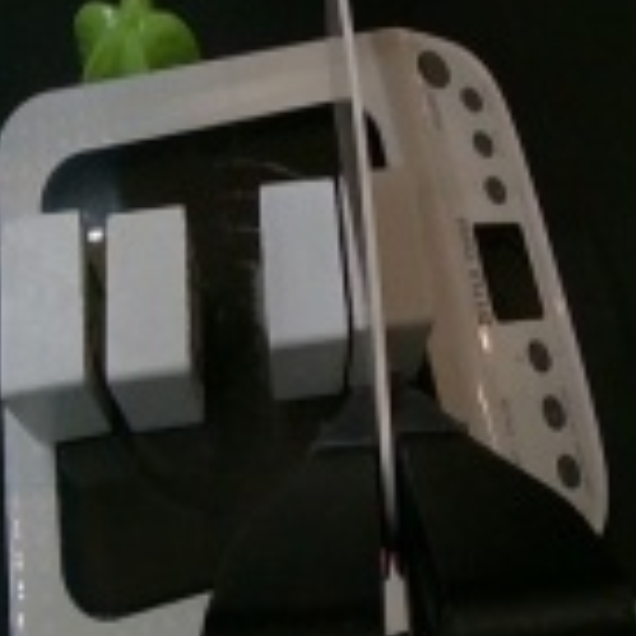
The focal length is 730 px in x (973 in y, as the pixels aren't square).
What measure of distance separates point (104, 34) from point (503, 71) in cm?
15.4

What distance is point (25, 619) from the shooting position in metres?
0.198

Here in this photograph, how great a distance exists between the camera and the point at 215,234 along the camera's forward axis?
0.238 metres

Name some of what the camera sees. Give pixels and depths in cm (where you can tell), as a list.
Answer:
- white tray [512, 299]: 23.5 cm
- knife [359, 136]

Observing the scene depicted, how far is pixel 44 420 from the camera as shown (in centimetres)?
19.7

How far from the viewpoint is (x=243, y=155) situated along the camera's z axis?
248 millimetres

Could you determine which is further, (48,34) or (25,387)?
(48,34)

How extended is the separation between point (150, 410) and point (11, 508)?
0.044 m

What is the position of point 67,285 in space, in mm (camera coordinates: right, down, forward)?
(-63, -6, 189)

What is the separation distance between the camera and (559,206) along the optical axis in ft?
0.888

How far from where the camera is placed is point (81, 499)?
210 mm

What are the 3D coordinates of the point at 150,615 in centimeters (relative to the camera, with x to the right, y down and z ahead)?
(-4.4, 5.9, 19.8)

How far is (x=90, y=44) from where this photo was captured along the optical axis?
10.83 inches

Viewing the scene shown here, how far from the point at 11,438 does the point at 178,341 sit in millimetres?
62

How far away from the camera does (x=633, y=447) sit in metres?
0.245

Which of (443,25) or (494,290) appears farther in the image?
(443,25)

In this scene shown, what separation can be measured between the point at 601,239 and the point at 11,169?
0.208 metres
